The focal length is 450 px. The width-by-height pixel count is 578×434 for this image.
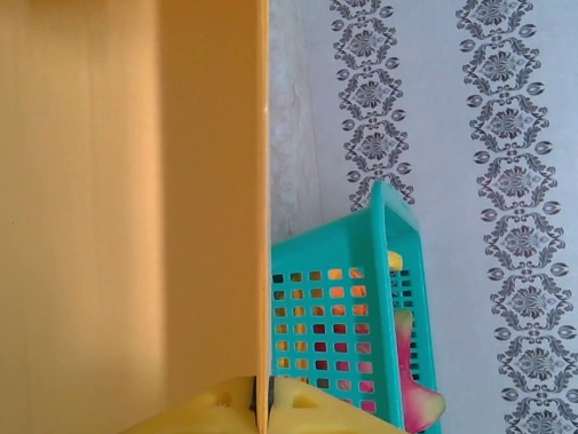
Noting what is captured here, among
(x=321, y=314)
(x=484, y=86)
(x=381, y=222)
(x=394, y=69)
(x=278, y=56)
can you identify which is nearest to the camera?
(x=381, y=222)

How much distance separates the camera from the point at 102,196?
0.137 metres

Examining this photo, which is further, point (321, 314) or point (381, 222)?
point (321, 314)

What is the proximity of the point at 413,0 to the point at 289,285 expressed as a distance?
38.5cm

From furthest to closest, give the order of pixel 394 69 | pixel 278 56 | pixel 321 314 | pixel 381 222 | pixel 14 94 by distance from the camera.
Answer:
pixel 394 69 > pixel 278 56 > pixel 321 314 > pixel 381 222 > pixel 14 94

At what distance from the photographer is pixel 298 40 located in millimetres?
523

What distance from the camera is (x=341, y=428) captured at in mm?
69

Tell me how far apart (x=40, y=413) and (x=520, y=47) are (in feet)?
1.683

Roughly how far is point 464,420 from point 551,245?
196mm

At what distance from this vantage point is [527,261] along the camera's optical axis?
17.90 inches

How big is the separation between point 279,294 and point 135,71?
183mm

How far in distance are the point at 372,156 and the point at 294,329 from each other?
0.285 m

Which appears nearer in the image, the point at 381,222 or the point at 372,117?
the point at 381,222

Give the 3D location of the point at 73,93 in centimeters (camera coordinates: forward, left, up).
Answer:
(13.5, 6.6, 3.8)

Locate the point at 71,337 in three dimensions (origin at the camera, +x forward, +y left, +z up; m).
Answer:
(0.137, 0.069, -0.038)

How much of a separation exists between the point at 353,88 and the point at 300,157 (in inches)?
4.54

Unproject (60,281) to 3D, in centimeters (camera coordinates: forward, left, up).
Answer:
(13.6, 7.2, -2.0)

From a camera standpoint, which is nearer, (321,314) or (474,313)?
(321,314)

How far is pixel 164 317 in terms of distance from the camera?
13.8cm

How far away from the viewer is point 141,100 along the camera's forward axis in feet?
0.453

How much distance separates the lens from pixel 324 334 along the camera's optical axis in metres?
0.265

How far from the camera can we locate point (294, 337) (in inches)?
10.87

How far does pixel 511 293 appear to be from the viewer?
0.457 m
